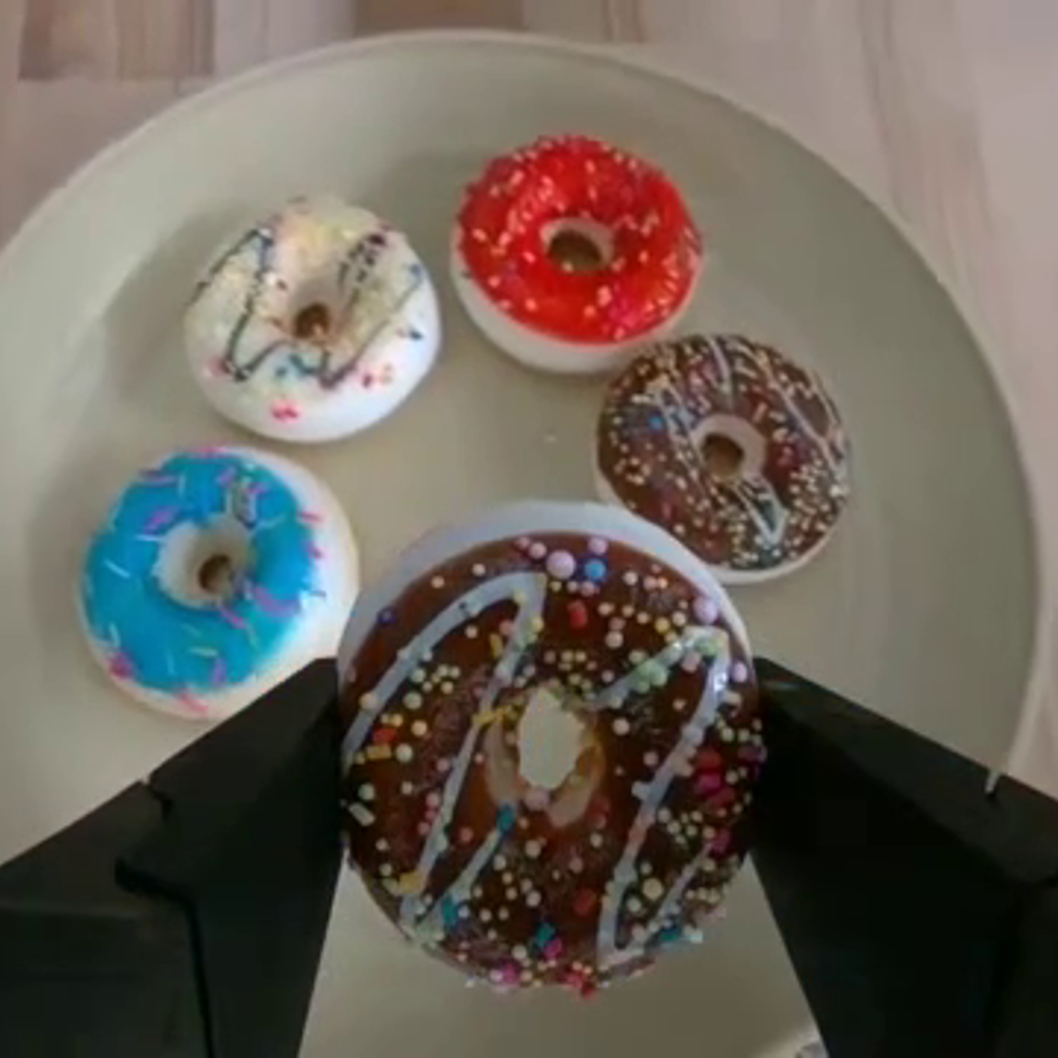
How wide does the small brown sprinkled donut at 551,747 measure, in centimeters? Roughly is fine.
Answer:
4
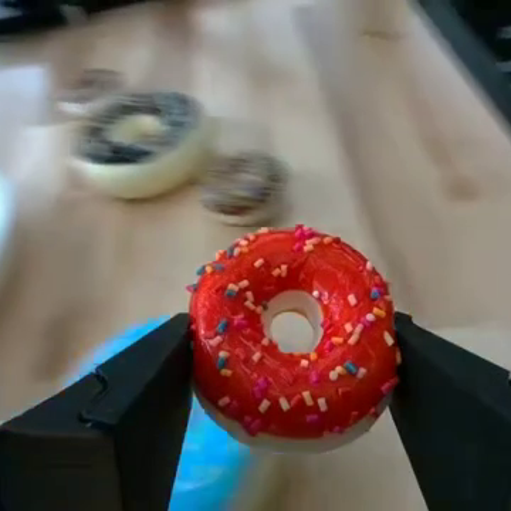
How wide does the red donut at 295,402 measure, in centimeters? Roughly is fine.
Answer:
4
